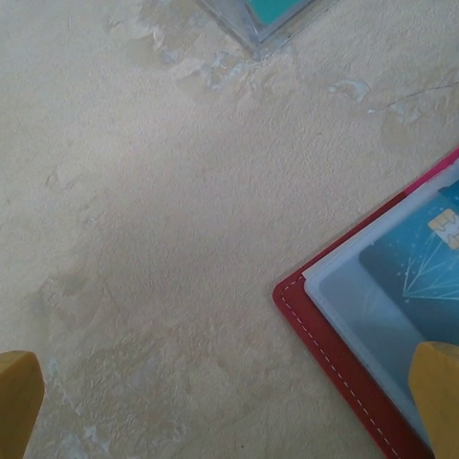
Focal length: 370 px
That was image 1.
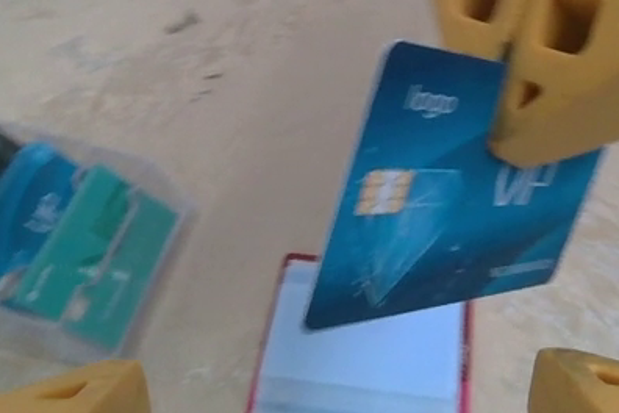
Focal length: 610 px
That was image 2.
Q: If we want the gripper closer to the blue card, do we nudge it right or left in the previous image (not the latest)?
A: Right.
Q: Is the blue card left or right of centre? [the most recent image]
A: Right.
